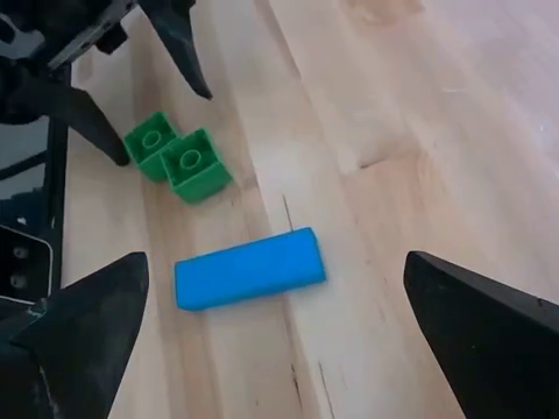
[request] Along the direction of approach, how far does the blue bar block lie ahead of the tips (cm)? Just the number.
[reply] 6
